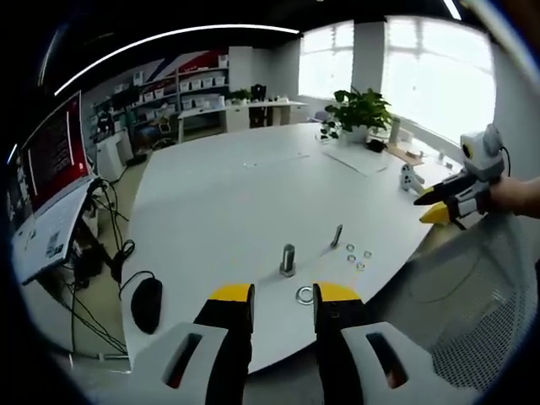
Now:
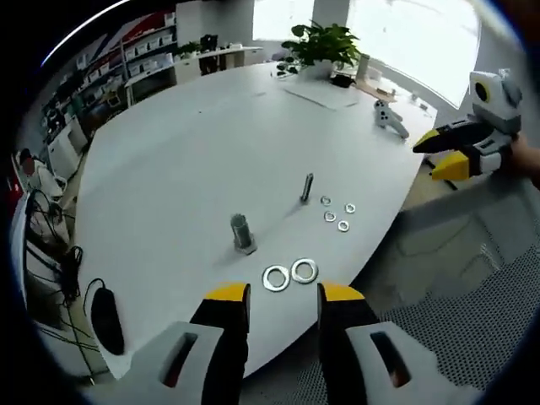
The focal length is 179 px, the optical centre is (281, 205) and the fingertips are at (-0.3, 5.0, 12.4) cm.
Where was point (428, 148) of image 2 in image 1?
[425, 202]
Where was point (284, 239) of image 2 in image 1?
[316, 270]
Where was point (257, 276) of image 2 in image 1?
[293, 293]
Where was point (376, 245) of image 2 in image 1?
[385, 283]
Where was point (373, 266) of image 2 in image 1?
[384, 305]
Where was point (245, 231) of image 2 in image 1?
[292, 258]
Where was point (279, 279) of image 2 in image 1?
[308, 297]
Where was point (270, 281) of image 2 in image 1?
[301, 297]
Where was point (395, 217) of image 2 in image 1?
[403, 264]
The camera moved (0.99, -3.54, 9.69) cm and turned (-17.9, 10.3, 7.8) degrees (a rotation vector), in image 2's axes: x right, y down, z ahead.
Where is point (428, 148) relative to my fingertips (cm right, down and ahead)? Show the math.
Match in image 1: (425, 202)
Lens distortion: large, but it has little effect on this depth
With the camera's turn undone = (425, 202) rotated by (17.9, -10.3, -7.8) degrees = (380, 131)
Shift in x = 380 - 428 = -48 px
Pixels from centre = 380 - 281 = 99 px
Depth = (focal length * move right - pixels from centre * move ahead) / shift = (179 * 0.99 - 99 * 9.69) / (-48) = (177.21 - 959.31) / (-48) = -782.1 / (-48) = 16.3 cm
Right of the camera ~ 18.8 cm
Down from the camera ~ -7.2 cm
Offset = (right, down, depth) - fingertips = (18.8, -7.2, 16.3) - (-0.3, 5.0, 12.4) = (19.1, -12.2, 3.9) cm
Would the fingertips close on that exact spot? no
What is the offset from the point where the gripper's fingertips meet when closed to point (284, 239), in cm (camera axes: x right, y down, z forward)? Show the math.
Match in image 1: (316, 270)
Lens distortion: too large to triangulate
Depth ~ 24.8 cm
Right of the camera = (x - centre x) * depth / focal length = (284 - 281) * 24.8 / 179 = 0.4 cm
Down from the camera = (y - centre y) * depth / focal length = (239 - 205) * 24.8 / 179 = 4.7 cm
Offset = (right, down, depth) - fingertips = (0.4, 4.7, 24.8) - (-0.3, 5.0, 12.4) = (0.7, -0.3, 12.4) cm
Would the fingertips close on that exact spot? no
